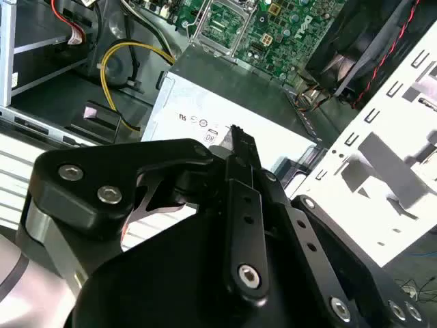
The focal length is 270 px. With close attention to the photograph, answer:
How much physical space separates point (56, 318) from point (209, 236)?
424 mm

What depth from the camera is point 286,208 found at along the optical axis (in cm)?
9.8

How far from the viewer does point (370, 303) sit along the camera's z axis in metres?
0.080

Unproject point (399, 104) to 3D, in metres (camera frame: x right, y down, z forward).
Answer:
(0.244, -0.077, 0.359)

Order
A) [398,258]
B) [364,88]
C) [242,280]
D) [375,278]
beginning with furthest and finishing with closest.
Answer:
[398,258] → [364,88] → [375,278] → [242,280]

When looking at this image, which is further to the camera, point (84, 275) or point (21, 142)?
point (21, 142)

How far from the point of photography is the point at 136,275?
63mm

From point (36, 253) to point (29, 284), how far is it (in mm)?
391

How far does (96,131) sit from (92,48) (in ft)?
0.529

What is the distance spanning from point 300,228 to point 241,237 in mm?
26

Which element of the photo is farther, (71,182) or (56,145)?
(56,145)

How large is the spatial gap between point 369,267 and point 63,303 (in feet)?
1.450

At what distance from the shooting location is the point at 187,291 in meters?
0.064

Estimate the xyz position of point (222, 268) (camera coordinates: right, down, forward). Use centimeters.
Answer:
(0.1, 2.6, 6.6)

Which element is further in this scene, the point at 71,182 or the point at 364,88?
the point at 364,88

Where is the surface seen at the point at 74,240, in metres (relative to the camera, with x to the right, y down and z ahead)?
(-0.039, 0.021, 0.072)

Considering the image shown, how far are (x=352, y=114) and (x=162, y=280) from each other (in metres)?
0.219

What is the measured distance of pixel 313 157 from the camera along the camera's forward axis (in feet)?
0.756

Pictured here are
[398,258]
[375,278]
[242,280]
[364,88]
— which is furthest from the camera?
[398,258]

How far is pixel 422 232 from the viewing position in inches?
19.28

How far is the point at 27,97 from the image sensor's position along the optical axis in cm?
25.2

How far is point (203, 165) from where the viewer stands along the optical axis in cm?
11.2

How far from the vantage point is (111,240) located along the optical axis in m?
0.077
